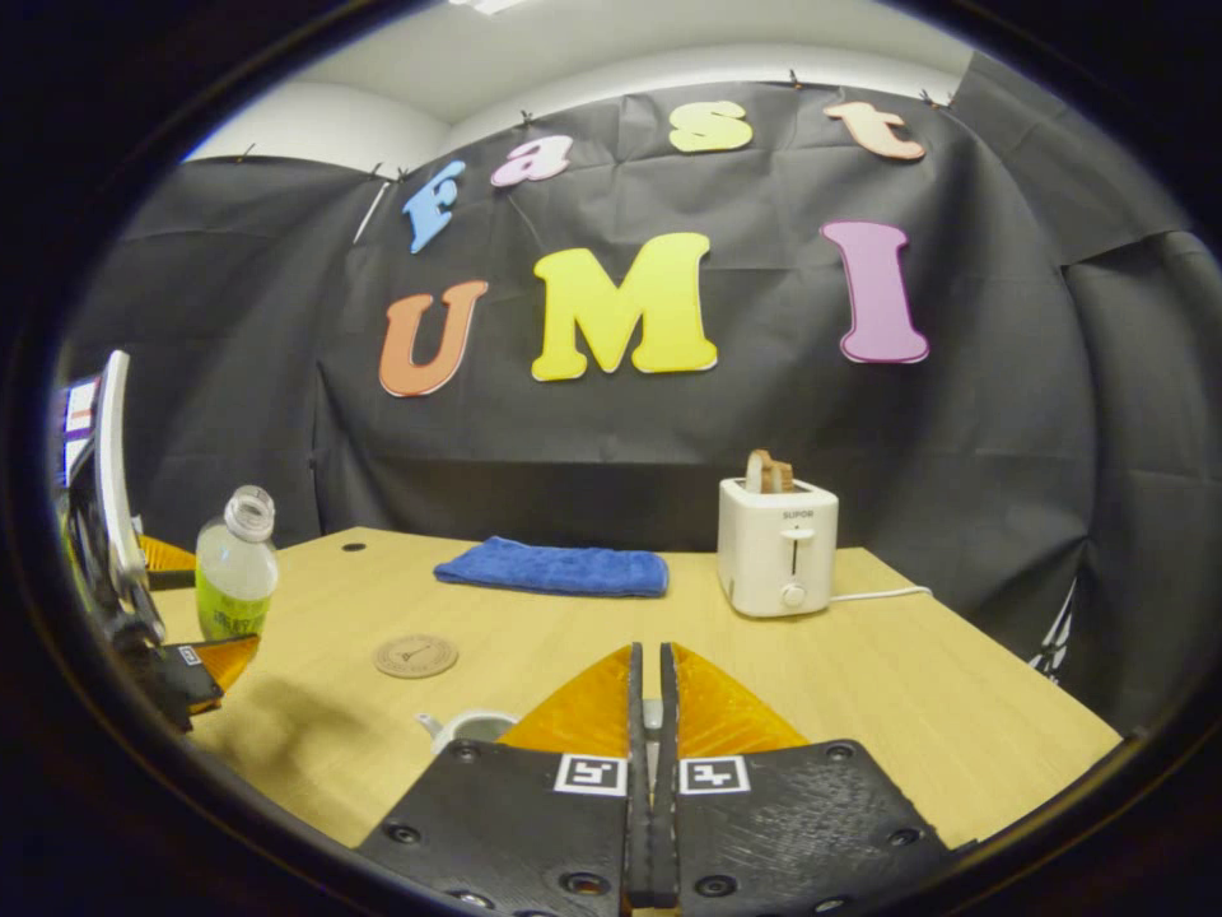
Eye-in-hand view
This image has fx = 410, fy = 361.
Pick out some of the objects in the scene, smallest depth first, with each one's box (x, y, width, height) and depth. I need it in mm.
- white cup: [415, 709, 102, 46]; 181 mm
- round wooden coaster: [374, 634, 84, 45]; 312 mm
- white toaster: [718, 478, 121, 140]; 429 mm
- pink letter: [821, 222, 108, 141]; 553 mm
- blue towel: [434, 537, 234, 60]; 590 mm
- yellow letter: [532, 233, 186, 148]; 677 mm
- orange letter: [378, 280, 110, 117]; 810 mm
- blue letter: [402, 160, 64, 93]; 822 mm

